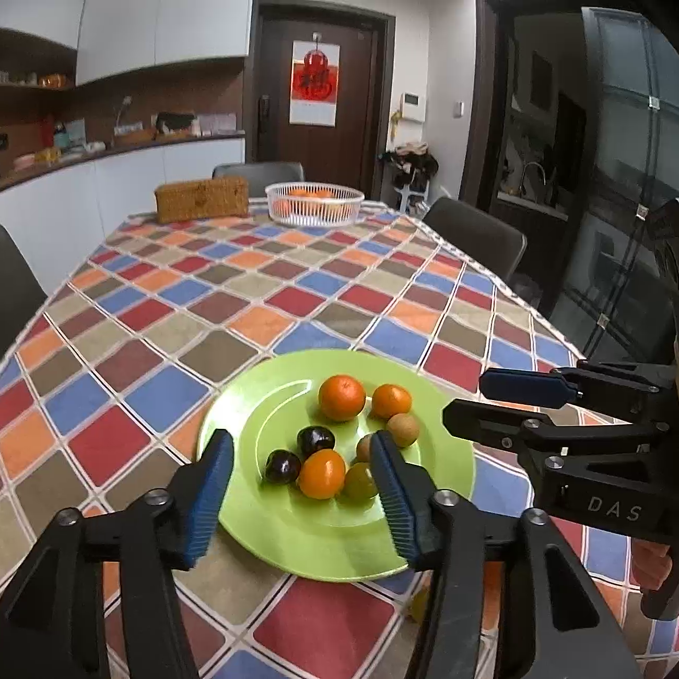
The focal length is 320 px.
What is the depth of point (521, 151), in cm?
185.0
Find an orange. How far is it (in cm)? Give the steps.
Position in the image: (341, 392)
Endpoints: (318, 398), (365, 398)
Span in the image = 365 - 318 = 47 px
Actual span ≈ 3.9 cm
Distance from the camera = focal length · actual span / span in the image = 320 · 3.9 / 47 = 26.6 cm
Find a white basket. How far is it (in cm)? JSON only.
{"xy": [294, 210], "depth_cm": 72.8}
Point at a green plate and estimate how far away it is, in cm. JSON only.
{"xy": [338, 540], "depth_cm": 18.4}
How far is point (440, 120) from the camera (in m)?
1.577
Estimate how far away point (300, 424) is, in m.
0.268
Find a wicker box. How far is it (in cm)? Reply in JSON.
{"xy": [181, 201], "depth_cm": 73.9}
